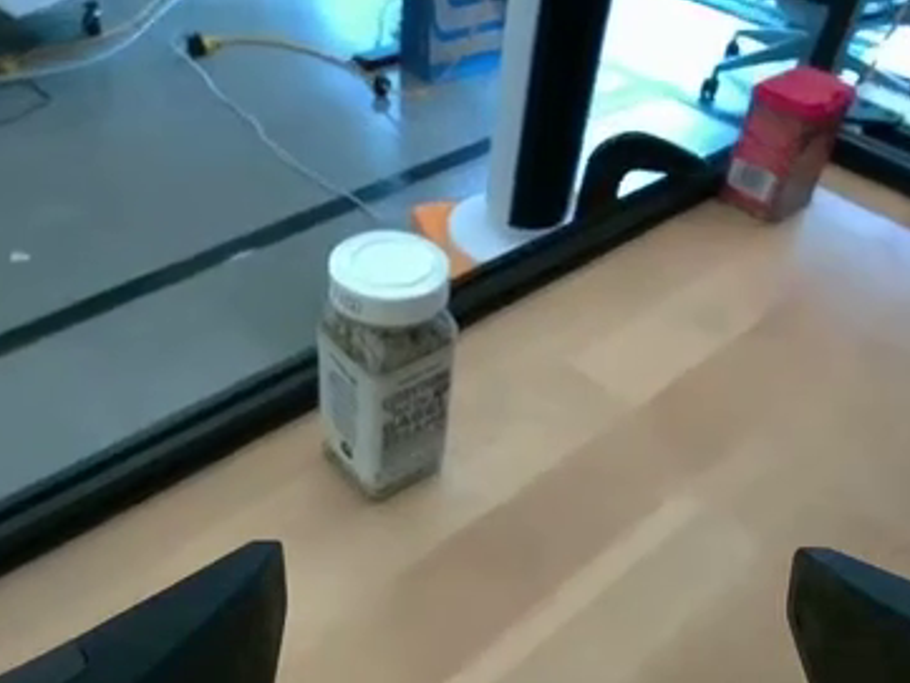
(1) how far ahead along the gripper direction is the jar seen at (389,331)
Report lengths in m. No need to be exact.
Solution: 0.20m
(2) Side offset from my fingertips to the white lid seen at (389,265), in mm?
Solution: left 31mm
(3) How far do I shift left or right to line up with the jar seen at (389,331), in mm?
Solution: left 31mm
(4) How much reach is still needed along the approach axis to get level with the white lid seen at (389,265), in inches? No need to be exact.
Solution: 8in
